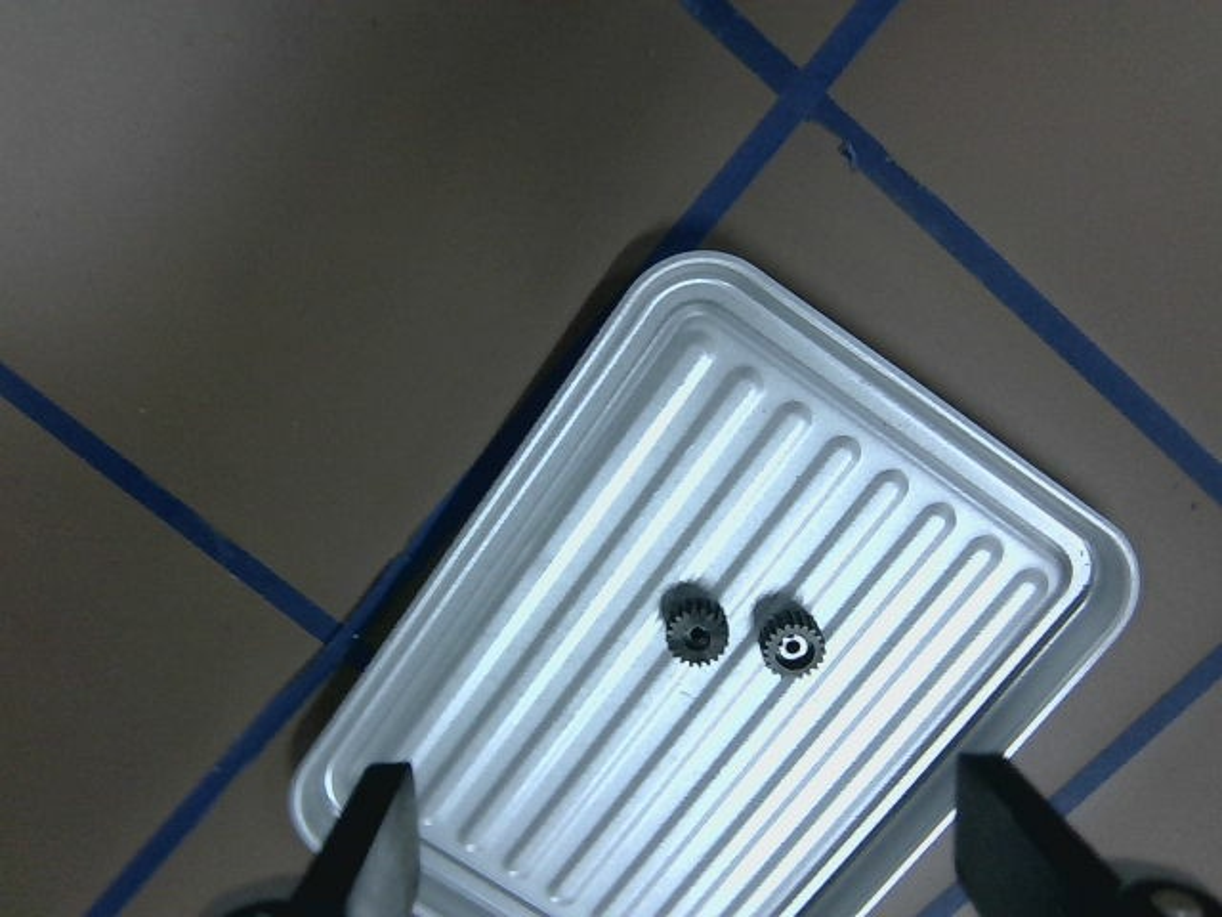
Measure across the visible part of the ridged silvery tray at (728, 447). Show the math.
True span ≈ 20.1 cm
Edges: (473, 514), (934, 836)
Apparent span = √((934 − 473)² + (836 − 514)²) = 562 px
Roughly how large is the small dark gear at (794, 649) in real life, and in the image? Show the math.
True span ≈ 2.3 cm
Edges: (775, 614), (807, 671)
Apparent span = √((807 − 775)² + (671 − 614)²) = 65 px
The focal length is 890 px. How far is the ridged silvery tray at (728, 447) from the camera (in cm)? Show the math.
Depth = focal length × true span ÷ apparent span = 890 × 20.1 ÷ 562 = 31.8 cm
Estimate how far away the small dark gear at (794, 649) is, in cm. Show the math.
Depth = focal length × true span ÷ apparent span = 890 × 2.3 ÷ 65 = 31.5 cm
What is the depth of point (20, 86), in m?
0.281
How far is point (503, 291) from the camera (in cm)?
29.0
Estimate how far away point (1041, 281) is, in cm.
28.3
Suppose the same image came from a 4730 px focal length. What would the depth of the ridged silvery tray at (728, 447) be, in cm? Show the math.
Depth = focal length × true span ÷ apparent span = 4730 × 20.1 ÷ 562 = 169.2 cm
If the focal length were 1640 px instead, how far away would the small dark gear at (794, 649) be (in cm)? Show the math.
Depth = focal length × true span ÷ apparent span = 1640 × 2.3 ÷ 65 = 58.0 cm
